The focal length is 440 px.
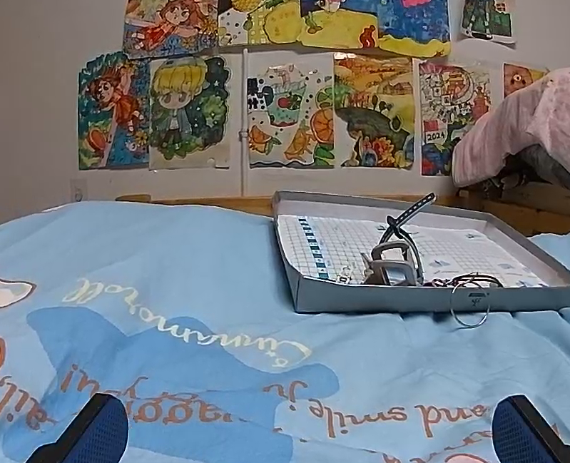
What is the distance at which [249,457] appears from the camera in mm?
175

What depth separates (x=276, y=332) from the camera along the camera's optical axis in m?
0.351

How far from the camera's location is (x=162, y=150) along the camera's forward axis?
1.317 meters

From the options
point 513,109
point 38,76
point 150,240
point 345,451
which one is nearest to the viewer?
point 345,451

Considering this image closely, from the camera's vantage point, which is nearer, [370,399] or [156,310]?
[370,399]

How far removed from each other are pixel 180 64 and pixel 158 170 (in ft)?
1.113

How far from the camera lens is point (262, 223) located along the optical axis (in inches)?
21.07

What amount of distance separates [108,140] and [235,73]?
44.8 cm

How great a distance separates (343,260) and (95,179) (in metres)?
1.092

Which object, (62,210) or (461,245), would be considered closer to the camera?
(62,210)

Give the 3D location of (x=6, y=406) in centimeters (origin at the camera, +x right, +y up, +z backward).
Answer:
(-13.8, -8.1, -17.1)

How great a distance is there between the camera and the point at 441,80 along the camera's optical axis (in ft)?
4.291

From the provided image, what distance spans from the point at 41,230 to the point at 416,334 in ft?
1.337

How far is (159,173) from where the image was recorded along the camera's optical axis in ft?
4.353

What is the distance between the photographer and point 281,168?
4.387 feet

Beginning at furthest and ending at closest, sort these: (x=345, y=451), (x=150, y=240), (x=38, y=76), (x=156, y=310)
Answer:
(x=38, y=76), (x=150, y=240), (x=156, y=310), (x=345, y=451)

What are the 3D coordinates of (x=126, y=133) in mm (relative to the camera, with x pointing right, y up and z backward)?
(-500, 317, -1304)

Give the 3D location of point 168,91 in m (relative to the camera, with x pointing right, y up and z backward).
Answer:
(-0.363, 0.439, -1.291)

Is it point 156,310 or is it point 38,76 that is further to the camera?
point 38,76

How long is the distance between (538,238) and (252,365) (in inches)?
21.99

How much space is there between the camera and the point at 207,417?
19.4 centimetres

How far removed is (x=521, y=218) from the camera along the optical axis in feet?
3.427

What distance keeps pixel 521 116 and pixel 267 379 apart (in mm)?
881
